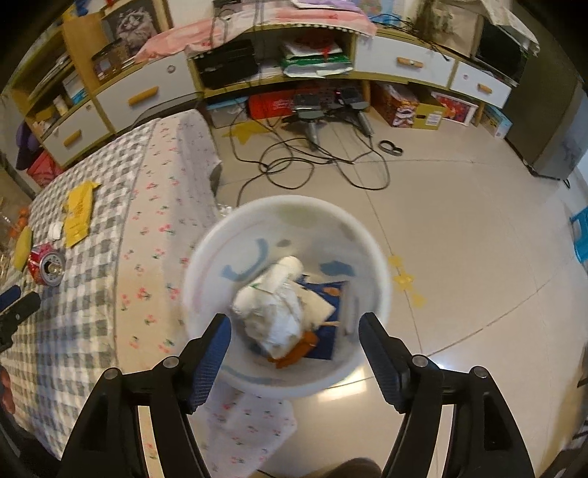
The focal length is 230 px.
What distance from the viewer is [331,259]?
11.29 inches

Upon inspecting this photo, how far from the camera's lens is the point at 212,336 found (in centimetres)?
8.9

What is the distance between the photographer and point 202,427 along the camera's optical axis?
0.461 ft

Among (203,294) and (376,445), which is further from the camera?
(376,445)

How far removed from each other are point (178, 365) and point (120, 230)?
22.9 cm

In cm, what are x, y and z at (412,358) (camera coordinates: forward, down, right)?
(7.3, 3.8, 4.5)

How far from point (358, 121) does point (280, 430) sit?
0.892m

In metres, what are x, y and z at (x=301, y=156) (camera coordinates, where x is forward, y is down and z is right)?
(0.664, -0.322, 0.020)

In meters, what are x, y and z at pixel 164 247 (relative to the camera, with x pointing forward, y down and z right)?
(0.200, -0.011, -0.131)

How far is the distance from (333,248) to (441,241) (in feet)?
1.467

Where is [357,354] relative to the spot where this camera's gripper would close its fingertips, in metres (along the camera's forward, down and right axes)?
(0.027, 0.036, 0.046)

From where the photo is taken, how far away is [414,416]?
47 millimetres

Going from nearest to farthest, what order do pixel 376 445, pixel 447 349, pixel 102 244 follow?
pixel 102 244, pixel 376 445, pixel 447 349

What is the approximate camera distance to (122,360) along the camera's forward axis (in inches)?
5.96

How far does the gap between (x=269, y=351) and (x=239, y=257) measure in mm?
113

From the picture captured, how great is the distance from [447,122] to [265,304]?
122.1 cm

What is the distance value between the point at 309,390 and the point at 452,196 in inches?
28.88

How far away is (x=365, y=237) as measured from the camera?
7.51 inches

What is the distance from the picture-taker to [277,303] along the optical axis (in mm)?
212

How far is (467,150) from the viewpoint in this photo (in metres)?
0.702

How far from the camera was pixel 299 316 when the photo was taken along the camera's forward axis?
0.231 metres

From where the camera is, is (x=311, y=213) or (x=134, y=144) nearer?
(x=311, y=213)

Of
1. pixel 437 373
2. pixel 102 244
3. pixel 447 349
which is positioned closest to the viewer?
pixel 437 373

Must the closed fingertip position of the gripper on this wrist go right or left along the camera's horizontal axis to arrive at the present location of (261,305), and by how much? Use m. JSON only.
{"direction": "left", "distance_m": 0.035}

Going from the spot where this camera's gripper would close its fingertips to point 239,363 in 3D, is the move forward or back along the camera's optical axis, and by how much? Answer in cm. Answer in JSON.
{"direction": "forward", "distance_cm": 7.0}

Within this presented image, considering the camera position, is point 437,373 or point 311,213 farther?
point 311,213

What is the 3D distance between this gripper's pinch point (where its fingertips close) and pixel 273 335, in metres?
0.094
